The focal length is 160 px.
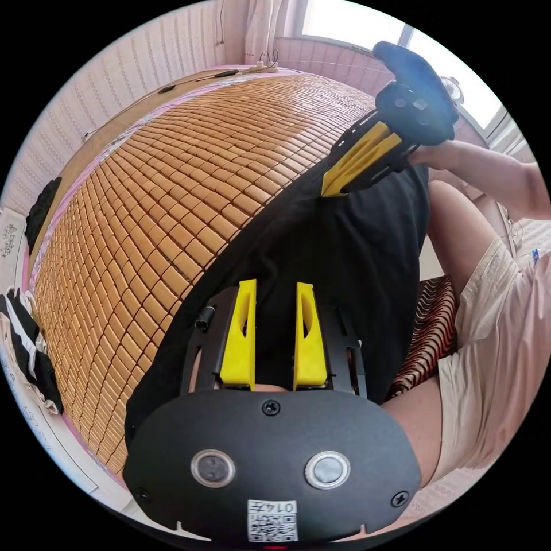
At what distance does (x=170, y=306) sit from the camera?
205mm

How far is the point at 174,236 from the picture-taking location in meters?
0.229

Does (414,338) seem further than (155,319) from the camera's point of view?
Yes

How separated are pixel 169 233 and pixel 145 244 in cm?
5.3

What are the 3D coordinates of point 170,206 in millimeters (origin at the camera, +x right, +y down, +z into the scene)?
(-196, -138, 242)

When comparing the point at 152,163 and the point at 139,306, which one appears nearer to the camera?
the point at 139,306

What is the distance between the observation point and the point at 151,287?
208 mm

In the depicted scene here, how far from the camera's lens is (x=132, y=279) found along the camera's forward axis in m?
0.209

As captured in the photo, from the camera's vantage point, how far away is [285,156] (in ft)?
0.930

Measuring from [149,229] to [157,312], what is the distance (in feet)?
0.500

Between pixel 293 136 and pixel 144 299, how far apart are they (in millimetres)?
473

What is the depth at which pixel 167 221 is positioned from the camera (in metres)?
0.235

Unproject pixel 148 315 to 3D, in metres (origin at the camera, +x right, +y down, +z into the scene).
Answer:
(-0.197, 0.053, 0.199)

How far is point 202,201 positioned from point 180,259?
112 millimetres

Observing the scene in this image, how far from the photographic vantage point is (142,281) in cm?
20.9

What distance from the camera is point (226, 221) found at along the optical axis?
23.9 cm

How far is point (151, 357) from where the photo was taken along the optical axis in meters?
0.186

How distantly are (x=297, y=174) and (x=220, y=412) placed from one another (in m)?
0.345

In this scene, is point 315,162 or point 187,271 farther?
point 315,162

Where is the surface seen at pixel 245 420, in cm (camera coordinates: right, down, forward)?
(-1.1, 4.7, 4.2)

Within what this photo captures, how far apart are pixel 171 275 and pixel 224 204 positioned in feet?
0.476
